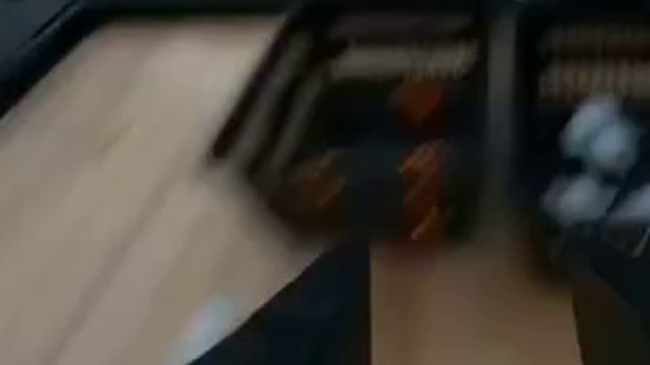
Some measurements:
point (47, 281)-to-point (24, 169) depth gap:
2.8 inches
measured depth of point (579, 273):
3.9 inches
camera range to point (317, 300):
3.2 inches
